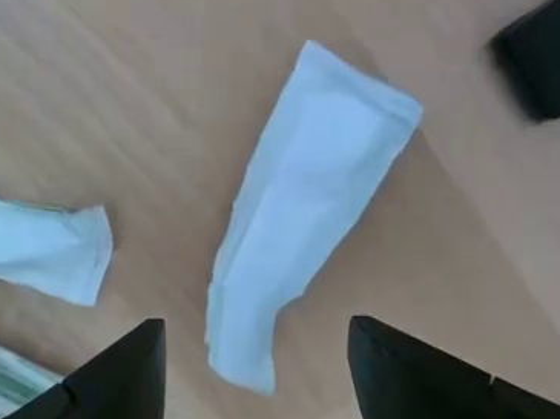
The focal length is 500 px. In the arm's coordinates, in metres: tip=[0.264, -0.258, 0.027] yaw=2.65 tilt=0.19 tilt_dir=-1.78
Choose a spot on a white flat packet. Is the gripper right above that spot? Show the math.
White flat packet: at (304, 204)
Where the gripper would land: (251, 305)
Gap right in the picture ~ 0.014 m
Gap up in the picture ~ 0.028 m
Picture right, in the arm's axes = (cos(yaw), sin(yaw)) = (cos(2.65), sin(2.65)) = (-0.882, 0.472)
Picture up, in the arm's axes = (-sin(yaw), cos(yaw)) = (-0.472, -0.882)
Move = gap right * picture right + gap up * picture up = 0.014 * (-0.882, 0.472) + 0.028 * (-0.472, -0.882) = (-0.026, -0.018) m
Goal = tip + move = (0.264, -0.258) + (-0.026, -0.018) = (0.238, -0.276) m
Distance to move = sqrt((-0.026)**2 + (-0.018)**2) = 0.032 m
Lined up (within 0.02 m)? 0.032 >= 0.02, so no
